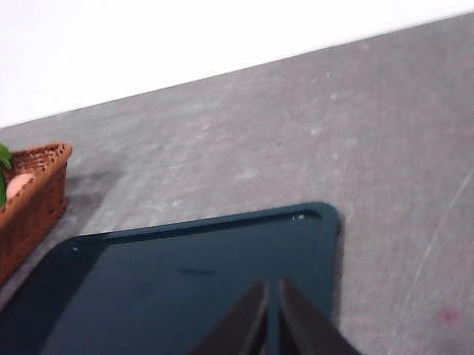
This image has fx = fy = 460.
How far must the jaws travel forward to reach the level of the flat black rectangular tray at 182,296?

6.5 inches forward.

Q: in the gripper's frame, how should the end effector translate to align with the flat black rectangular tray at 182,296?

Translate 2.4 inches to the left and 4.7 inches down.

